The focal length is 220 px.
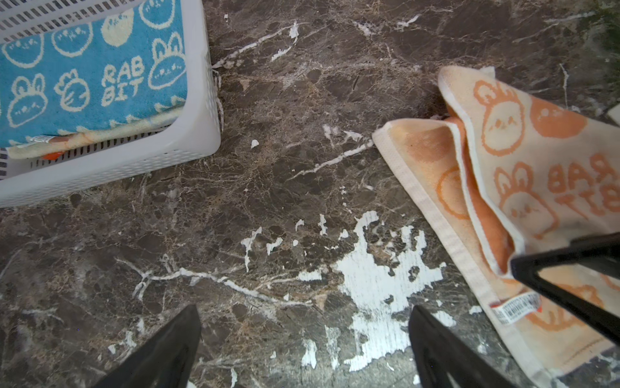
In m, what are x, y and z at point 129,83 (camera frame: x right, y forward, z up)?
(-0.194, 0.244, 0.116)

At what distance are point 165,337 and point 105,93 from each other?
0.288 metres

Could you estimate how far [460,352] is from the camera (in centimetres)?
6.6

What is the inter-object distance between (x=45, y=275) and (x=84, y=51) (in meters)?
0.255

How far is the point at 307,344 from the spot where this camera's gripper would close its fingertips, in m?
0.147

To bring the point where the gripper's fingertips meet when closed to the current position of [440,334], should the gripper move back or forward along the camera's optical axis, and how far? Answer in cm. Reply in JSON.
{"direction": "back", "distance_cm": 2.0}

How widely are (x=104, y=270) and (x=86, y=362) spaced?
0.305 ft

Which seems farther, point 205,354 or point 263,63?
point 263,63

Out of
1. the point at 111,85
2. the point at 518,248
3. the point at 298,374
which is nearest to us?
the point at 518,248

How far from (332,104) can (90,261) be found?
1.091ft

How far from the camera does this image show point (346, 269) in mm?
218

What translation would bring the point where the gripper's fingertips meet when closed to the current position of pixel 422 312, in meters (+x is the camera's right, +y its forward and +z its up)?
(0.048, -0.009, 0.007)

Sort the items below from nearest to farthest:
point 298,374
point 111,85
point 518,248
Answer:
point 518,248 → point 298,374 → point 111,85

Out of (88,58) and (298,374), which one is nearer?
(298,374)

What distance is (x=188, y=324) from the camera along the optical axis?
8.7 centimetres

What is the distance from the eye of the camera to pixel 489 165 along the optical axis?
0.190 m

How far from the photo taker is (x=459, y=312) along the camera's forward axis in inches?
7.85

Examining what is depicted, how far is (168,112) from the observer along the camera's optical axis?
235mm

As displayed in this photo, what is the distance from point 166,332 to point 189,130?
0.115 metres

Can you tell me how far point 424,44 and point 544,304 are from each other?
263 millimetres

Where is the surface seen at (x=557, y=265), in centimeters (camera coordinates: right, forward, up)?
(17.2, 14.6, -4.5)

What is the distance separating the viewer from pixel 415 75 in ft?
0.787

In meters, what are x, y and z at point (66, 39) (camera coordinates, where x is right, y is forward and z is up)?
(-0.279, 0.257, 0.171)

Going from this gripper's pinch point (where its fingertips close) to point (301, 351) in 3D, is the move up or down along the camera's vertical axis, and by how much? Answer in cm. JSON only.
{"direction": "down", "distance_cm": 9.3}

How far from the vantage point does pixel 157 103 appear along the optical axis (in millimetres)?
225

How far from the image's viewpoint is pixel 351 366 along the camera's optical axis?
20.4 cm

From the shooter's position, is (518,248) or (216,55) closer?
(518,248)
